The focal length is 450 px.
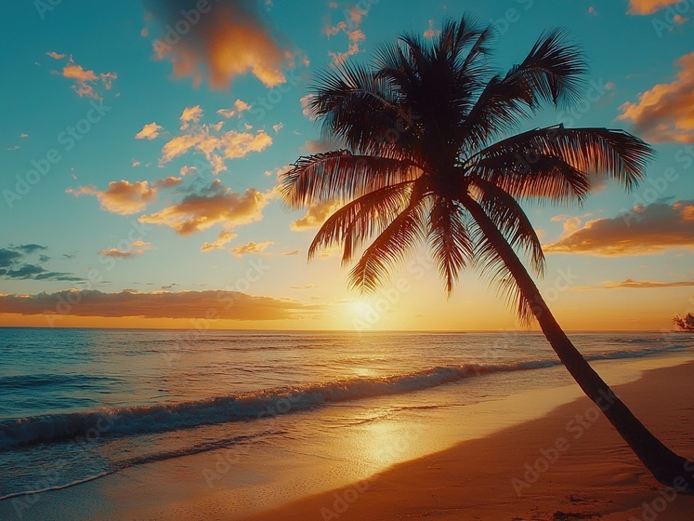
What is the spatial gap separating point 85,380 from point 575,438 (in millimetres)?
18675

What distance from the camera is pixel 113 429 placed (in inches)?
402

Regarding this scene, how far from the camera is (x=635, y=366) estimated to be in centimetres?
2705

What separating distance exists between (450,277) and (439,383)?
12.1m

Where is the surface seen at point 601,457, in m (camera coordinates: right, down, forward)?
(3.82, 2.98, 7.30)

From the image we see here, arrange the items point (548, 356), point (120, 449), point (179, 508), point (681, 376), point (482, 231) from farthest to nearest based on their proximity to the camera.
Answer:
1. point (548, 356)
2. point (681, 376)
3. point (120, 449)
4. point (482, 231)
5. point (179, 508)

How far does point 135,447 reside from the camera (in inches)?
340

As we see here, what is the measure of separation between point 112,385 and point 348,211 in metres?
15.0

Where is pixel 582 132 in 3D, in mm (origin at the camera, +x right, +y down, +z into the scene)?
(3187, -1753, 6568)

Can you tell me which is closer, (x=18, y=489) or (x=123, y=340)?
(x=18, y=489)

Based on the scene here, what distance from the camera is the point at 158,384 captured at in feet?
57.7

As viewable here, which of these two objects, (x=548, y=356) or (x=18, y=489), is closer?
(x=18, y=489)

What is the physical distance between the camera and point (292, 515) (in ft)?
17.2

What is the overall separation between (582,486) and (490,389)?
12244 millimetres

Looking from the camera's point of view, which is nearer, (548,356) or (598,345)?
(548,356)

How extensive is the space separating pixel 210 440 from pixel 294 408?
4.31 meters

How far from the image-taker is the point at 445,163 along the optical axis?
21.8 feet

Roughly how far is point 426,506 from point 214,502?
8.66 feet

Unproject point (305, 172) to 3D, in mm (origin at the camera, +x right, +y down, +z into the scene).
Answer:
(-730, -1491, 7633)

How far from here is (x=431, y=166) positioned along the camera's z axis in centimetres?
679

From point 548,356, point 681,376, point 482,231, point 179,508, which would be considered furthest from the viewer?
point 548,356

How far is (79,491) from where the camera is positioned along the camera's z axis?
6.00m

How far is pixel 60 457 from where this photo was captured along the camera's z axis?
25.8 feet
